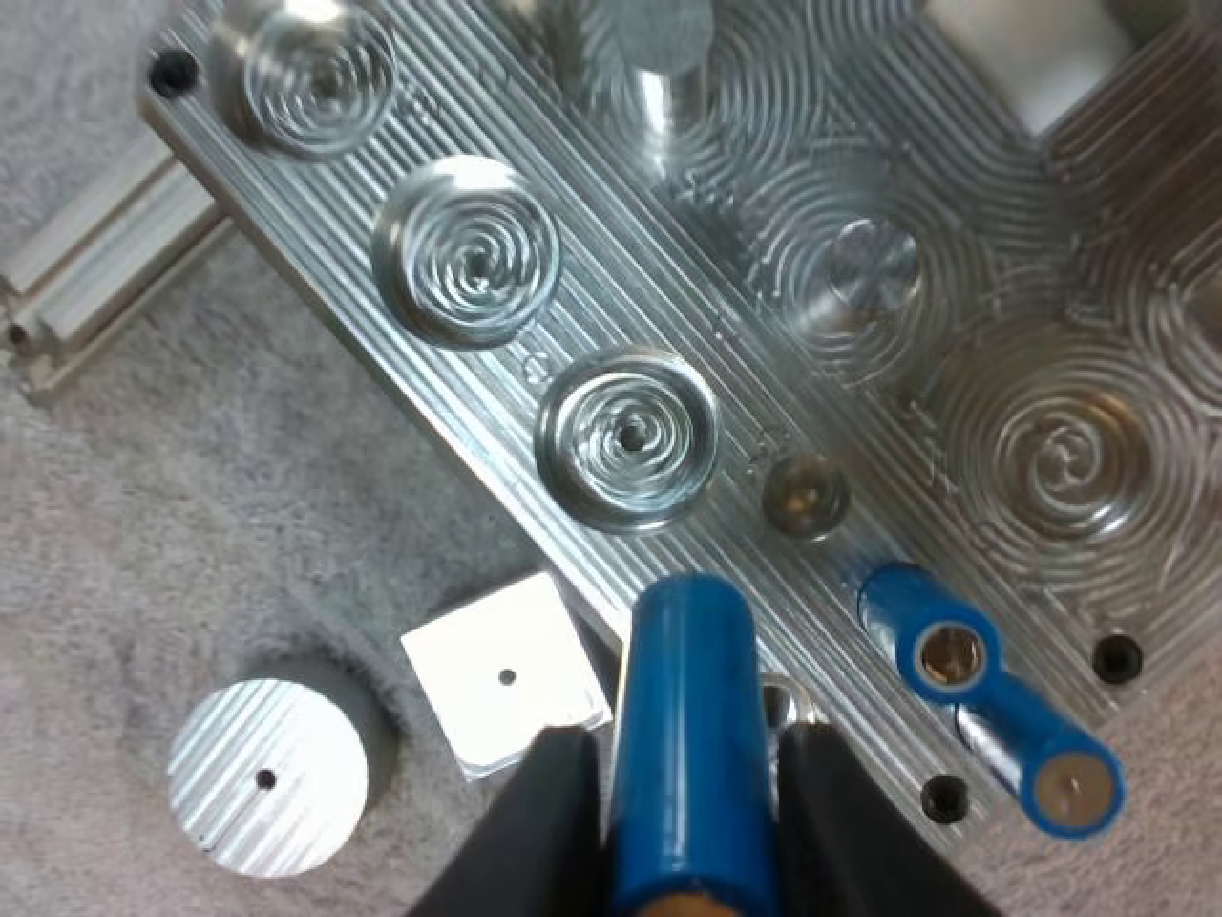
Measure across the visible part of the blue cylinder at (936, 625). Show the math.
Real size ≈ 1.6 cm
Edge pixels: (895, 667), (961, 601)
Apparent size = √((961 - 895)² + (667 - 601)²) = 93 px
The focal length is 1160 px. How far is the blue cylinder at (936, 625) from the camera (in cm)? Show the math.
Depth = focal length · real size / apparent size = 1160 · 1.6 / 93 = 20.0 cm
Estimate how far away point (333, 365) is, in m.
0.307
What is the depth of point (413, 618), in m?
0.310
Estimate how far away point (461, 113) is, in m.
0.246
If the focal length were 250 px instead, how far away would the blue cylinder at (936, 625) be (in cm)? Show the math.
Depth = focal length · real size / apparent size = 250 · 1.6 / 93 = 4.3 cm
